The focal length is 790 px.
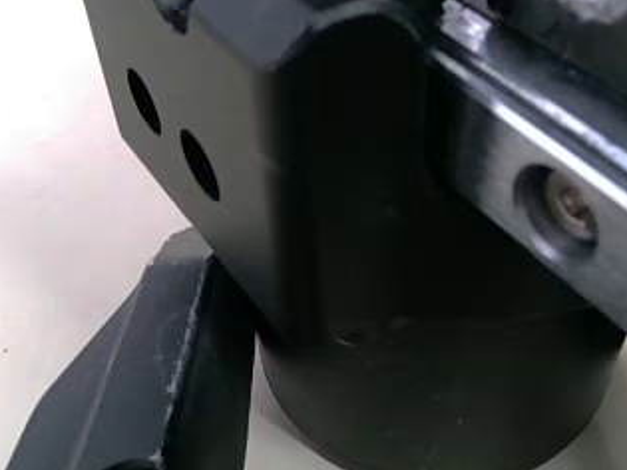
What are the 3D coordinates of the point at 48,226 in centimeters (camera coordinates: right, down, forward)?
(-3.9, -0.2, 11.7)

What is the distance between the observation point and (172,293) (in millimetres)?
71

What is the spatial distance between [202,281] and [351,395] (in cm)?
1.8

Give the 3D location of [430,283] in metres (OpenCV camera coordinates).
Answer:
(0.009, 0.004, 0.062)

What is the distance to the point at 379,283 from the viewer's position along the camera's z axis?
0.202 feet

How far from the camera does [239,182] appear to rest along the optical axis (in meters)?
0.058

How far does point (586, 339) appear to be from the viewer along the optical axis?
0.073 meters

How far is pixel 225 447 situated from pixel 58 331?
0.135 ft

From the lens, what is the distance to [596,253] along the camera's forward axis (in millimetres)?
48

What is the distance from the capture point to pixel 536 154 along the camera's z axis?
48mm

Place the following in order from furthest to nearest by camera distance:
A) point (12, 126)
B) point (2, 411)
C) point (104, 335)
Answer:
point (12, 126) → point (2, 411) → point (104, 335)

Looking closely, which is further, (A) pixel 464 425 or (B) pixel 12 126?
(B) pixel 12 126

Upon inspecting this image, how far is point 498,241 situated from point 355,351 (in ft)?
0.061

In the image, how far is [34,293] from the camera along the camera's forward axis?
0.356ft

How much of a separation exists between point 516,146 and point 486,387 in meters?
0.032

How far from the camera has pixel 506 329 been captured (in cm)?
6.8

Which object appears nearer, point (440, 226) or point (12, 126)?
point (440, 226)

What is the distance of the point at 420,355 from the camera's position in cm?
7.1

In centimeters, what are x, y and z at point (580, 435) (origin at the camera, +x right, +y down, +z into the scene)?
(3.1, 2.4, 9.2)

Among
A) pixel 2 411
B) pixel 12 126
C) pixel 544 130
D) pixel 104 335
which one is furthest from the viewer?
pixel 12 126

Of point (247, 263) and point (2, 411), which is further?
point (2, 411)

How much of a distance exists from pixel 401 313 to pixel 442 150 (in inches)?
0.61
